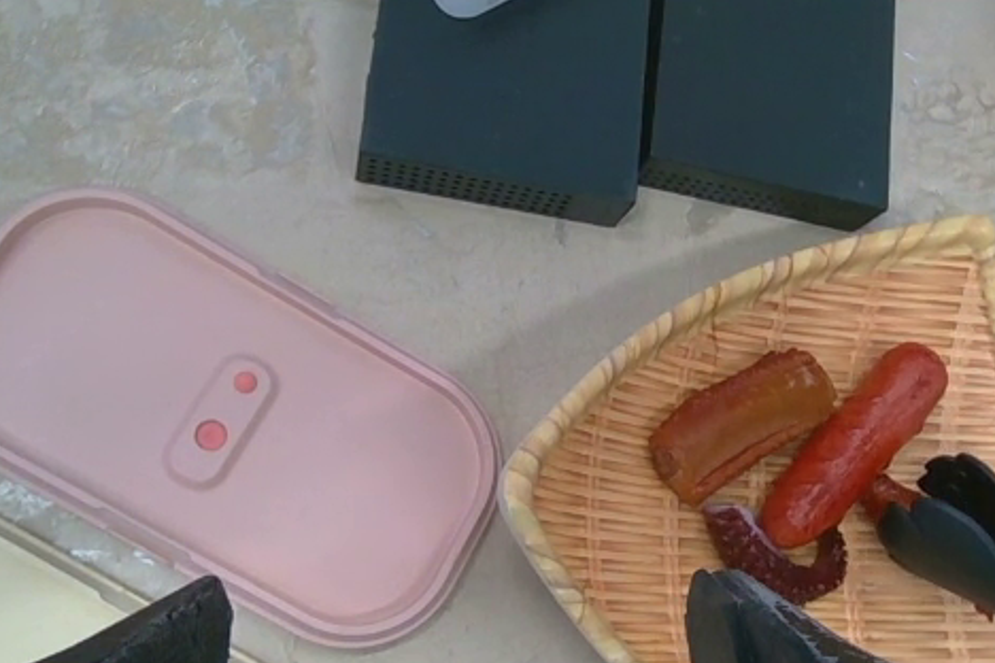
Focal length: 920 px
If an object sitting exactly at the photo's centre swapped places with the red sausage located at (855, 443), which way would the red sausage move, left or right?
left
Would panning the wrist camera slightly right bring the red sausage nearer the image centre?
yes
